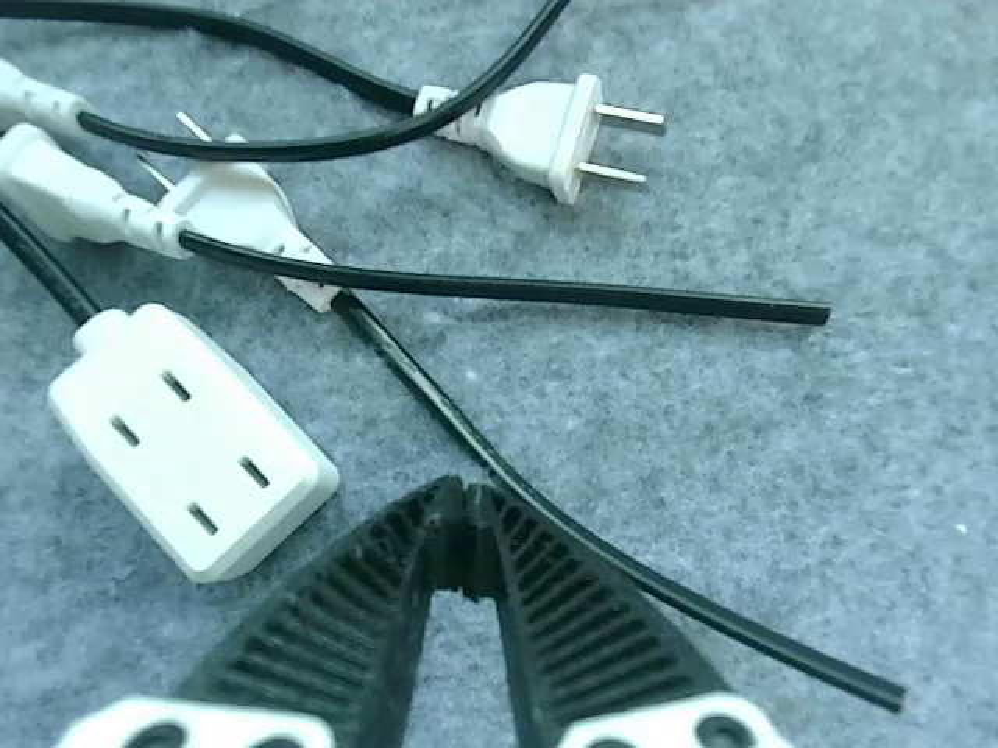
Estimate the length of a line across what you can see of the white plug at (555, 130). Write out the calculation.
Actual size ≈ 2.3 cm
Edge pixels: (528, 179), (586, 76)
Apparent size = sqrt((586 - 528)^2 + (179 - 76)^2) = 118 px
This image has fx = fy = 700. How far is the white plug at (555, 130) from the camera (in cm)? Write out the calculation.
Distance = focal length * actual size / apparent size = 700 * 2.3 / 118 = 13.6 cm
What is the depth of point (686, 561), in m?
0.133
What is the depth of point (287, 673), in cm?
8.3
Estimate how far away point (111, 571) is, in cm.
13.7
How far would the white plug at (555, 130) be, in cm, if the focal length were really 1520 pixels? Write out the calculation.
Distance = focal length * actual size / apparent size = 1520 * 2.3 / 118 = 29.6 cm
